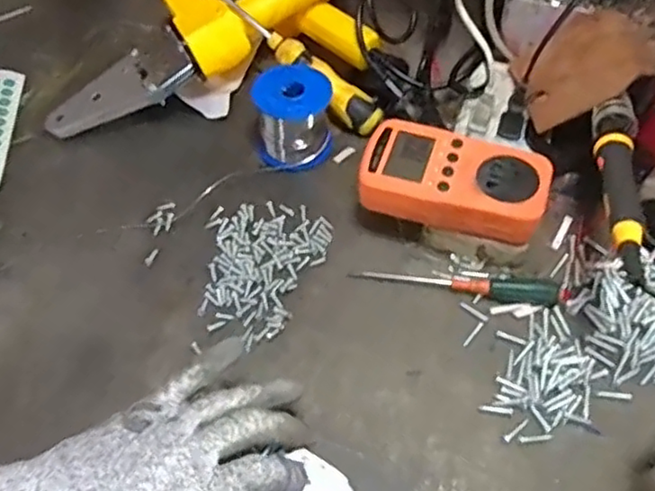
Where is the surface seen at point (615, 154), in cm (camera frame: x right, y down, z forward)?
(19.6, -6.2, 44.3)

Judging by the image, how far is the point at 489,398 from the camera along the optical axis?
1.401 feet

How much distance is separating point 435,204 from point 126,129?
282 mm

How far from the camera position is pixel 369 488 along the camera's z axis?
1.306ft

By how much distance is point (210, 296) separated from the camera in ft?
1.540

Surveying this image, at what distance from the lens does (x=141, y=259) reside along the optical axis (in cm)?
49.1

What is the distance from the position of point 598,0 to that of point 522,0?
8.0cm

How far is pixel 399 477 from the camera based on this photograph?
40.3 centimetres

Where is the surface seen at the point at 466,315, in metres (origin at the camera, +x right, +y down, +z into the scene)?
(0.098, 0.049, 0.462)

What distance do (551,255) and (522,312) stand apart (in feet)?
0.191

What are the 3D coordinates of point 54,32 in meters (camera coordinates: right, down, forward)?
(-0.274, -0.213, 0.645)

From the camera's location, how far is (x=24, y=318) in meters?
0.464

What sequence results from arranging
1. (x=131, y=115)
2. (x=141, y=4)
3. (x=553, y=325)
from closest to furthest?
(x=553, y=325) → (x=131, y=115) → (x=141, y=4)

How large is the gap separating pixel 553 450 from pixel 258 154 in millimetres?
314

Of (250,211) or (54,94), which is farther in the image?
(54,94)

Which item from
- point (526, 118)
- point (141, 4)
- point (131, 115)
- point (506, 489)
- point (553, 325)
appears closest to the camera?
point (506, 489)

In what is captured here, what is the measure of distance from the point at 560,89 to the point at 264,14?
25.5 centimetres

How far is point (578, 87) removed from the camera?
47.7 centimetres

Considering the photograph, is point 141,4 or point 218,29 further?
point 141,4

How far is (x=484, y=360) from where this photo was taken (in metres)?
0.442

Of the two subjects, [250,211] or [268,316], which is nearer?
[268,316]

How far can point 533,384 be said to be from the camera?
429 mm

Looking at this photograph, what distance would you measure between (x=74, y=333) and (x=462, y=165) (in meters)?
0.296
